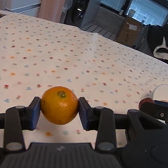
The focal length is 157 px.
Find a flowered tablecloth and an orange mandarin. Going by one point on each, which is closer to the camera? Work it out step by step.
Flowered tablecloth: at (41, 57), depth ~ 33.1 cm
Orange mandarin: at (59, 105), depth ~ 13.4 cm
Compare the depths: 13.4 < 33.1
Answer: orange mandarin
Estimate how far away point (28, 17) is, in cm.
48.5
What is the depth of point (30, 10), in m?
1.074
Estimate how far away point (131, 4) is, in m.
2.447
